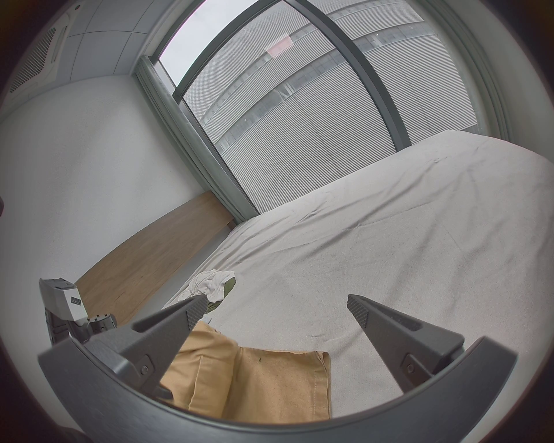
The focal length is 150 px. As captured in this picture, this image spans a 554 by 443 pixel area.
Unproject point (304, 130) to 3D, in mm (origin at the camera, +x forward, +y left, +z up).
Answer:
(1031, -213, 700)

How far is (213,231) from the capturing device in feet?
4.27

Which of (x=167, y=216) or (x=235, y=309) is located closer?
(x=235, y=309)

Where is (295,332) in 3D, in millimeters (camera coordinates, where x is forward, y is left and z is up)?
(253, -37, -218)

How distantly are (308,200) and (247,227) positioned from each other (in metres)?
0.57

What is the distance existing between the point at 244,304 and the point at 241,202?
1110 millimetres

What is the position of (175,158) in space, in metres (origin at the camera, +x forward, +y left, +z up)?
(1.280, 1.025, 0.649)

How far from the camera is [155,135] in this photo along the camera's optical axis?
3.681 ft

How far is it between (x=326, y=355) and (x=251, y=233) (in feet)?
2.89

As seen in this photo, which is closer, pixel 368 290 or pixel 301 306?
pixel 368 290

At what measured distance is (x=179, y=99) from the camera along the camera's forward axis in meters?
1.12

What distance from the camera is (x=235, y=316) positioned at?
39.0 centimetres

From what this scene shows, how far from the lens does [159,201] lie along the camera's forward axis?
1.05m

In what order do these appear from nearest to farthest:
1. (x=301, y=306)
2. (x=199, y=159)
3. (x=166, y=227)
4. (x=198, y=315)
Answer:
(x=198, y=315)
(x=301, y=306)
(x=166, y=227)
(x=199, y=159)

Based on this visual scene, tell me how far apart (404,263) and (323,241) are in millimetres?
252

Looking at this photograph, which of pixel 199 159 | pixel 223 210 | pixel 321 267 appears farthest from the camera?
pixel 223 210

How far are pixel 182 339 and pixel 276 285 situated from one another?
0.38m

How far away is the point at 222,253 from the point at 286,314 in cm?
77.1

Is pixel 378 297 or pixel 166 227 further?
pixel 166 227

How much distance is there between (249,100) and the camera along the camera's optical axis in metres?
1.03

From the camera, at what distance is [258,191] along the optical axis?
142.1 centimetres

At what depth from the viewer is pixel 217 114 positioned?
117.3 centimetres

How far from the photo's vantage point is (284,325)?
0.28 meters
